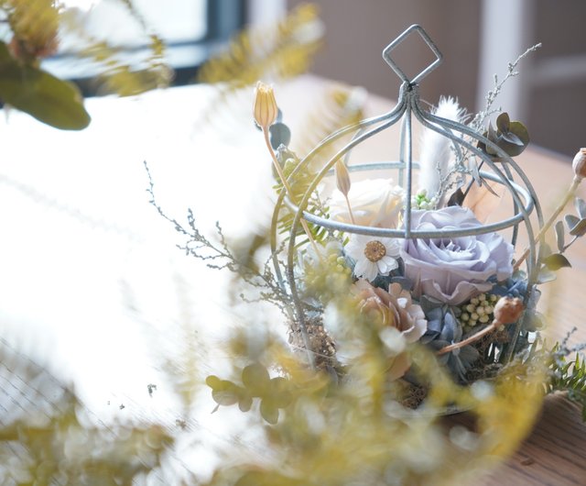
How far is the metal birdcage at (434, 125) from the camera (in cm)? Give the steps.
Edge pixels: (286, 275), (540, 206)
Physical size ≈ 12.7 cm
Size in the image = sqrt((540 - 286)^2 + (275 - 206)^2) = 263 px
Focal length ≈ 2130 px
Depth = focal length * physical size / size in the image = 2130 * 12.7 / 263 = 102.9 cm
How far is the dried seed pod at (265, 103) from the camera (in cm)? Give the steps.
Edge pixels: (262, 82), (262, 130)
Physical size ≈ 2.3 cm
Size in the image = 130 - 82 = 48 px
Depth = focal length * physical size / size in the image = 2130 * 2.3 / 48 = 102.1 cm
